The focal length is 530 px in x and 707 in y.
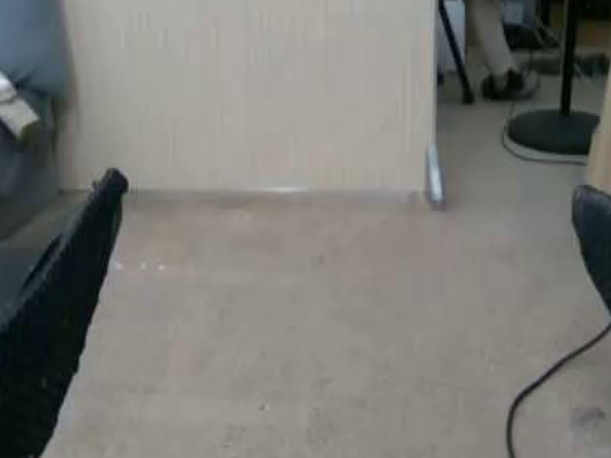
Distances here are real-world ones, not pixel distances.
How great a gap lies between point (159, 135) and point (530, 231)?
109.8 centimetres

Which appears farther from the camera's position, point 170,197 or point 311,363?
point 170,197

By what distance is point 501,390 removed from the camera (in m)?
0.86

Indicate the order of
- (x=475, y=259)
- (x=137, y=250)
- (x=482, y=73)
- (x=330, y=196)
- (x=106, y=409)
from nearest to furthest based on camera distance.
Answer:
(x=106, y=409) → (x=475, y=259) → (x=137, y=250) → (x=330, y=196) → (x=482, y=73)

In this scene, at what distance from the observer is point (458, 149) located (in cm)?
189.1

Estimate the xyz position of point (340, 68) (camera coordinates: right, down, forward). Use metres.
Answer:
(0.102, -0.350, 1.537)

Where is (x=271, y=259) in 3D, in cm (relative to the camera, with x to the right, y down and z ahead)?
(-8.3, 5.5, 129.5)

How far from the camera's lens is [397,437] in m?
0.80

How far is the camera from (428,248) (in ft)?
4.25

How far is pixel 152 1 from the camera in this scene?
1.55 meters

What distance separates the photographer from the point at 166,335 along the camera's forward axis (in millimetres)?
1064

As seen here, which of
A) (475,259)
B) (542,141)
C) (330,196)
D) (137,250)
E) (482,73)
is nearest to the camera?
(475,259)

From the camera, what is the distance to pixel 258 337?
103.7cm

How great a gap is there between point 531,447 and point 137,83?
1335 millimetres

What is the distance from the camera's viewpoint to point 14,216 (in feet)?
4.91

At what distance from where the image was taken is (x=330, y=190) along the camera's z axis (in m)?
1.63

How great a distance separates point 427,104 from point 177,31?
75.5 cm

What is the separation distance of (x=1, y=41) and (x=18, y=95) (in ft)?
0.41

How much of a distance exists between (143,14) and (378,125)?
0.74 metres

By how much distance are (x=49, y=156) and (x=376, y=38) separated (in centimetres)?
102.9

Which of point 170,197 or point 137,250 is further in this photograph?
point 170,197

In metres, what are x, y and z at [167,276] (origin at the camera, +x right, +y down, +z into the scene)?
(-0.326, 0.084, 1.255)

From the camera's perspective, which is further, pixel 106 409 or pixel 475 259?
pixel 475 259
